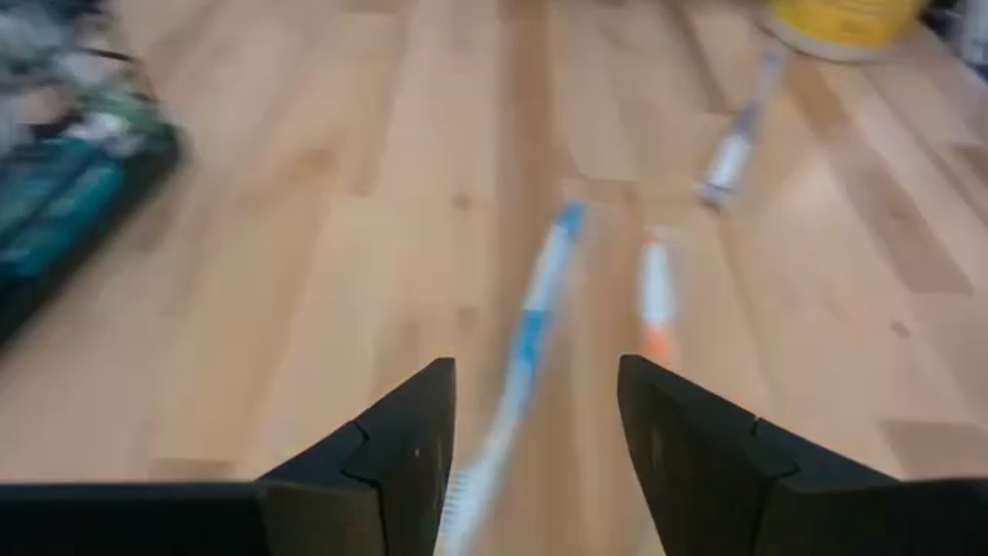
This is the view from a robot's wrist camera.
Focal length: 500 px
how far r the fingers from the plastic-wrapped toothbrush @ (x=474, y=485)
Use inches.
Around 3.5 in to the plastic-wrapped toothbrush @ (x=474, y=485).
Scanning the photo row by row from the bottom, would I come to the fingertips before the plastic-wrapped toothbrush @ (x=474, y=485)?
No.
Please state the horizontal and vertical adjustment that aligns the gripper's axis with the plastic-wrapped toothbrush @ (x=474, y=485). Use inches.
Move 0.7 in left and 2.9 in down.
